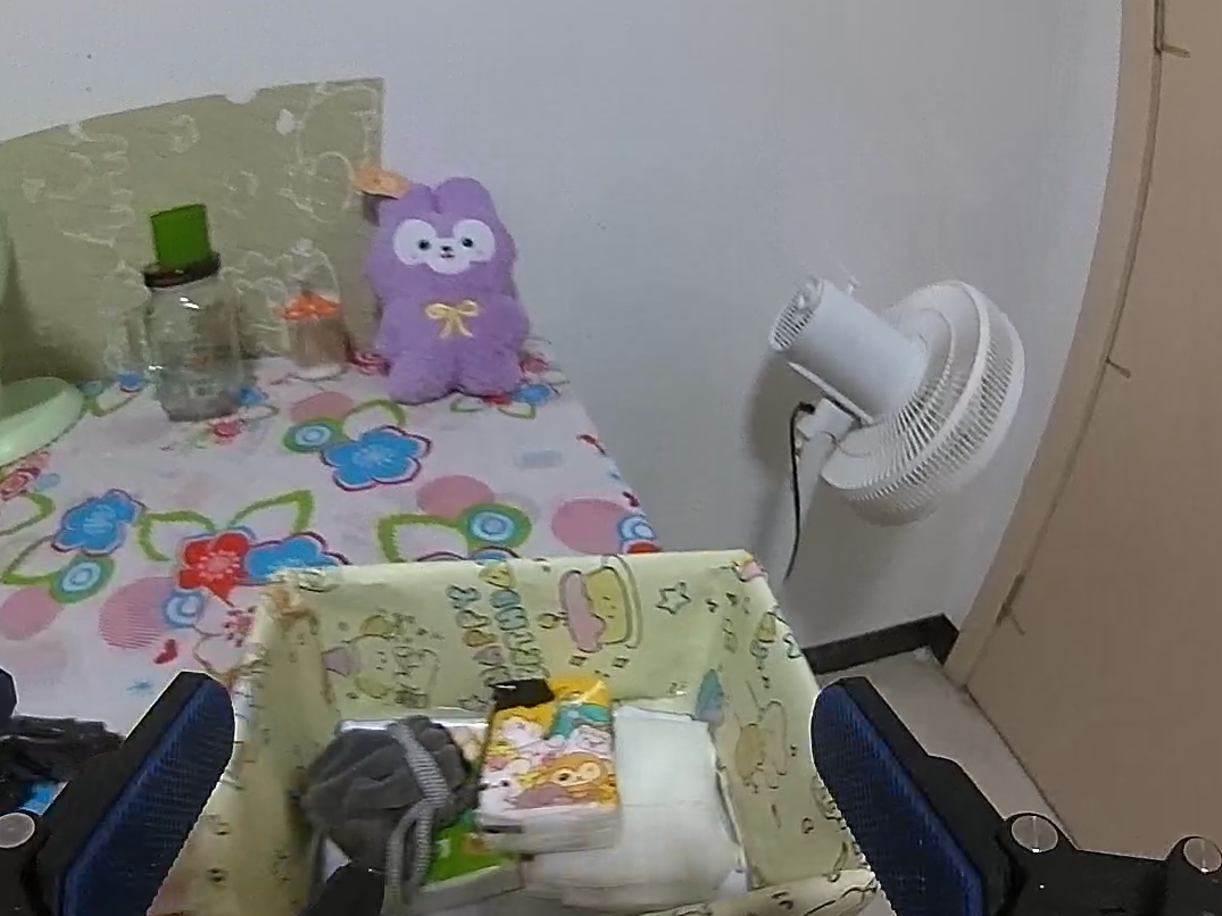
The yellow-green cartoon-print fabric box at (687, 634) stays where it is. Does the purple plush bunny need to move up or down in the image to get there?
down
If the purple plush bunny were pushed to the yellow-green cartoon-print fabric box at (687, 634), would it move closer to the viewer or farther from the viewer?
closer
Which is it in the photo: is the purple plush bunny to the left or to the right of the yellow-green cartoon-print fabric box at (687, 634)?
left
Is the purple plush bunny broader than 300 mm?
no
